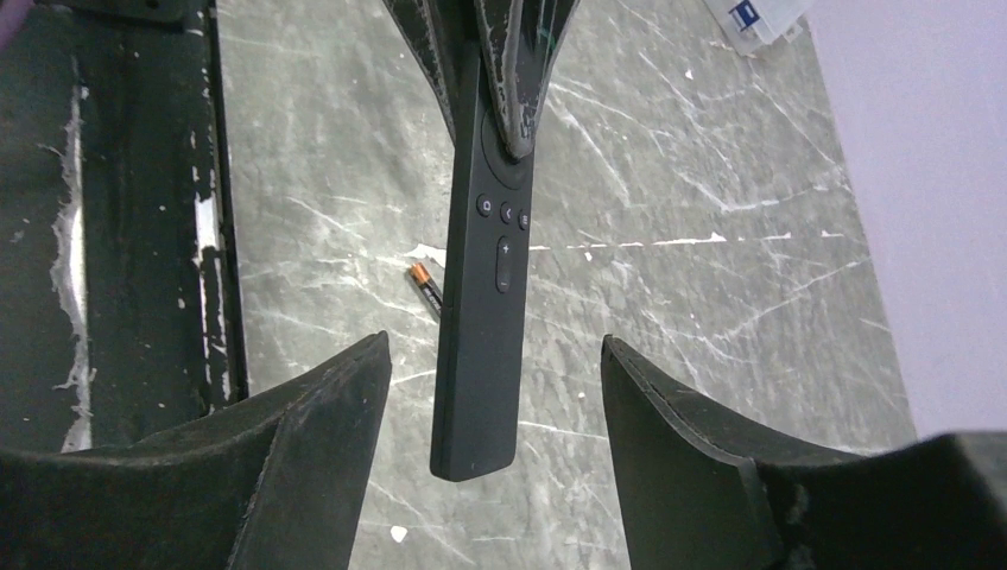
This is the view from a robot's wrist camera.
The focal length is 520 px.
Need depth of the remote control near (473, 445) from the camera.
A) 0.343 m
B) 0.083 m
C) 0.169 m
C) 0.169 m
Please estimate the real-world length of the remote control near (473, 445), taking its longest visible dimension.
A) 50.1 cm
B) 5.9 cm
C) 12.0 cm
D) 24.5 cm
C) 12.0 cm
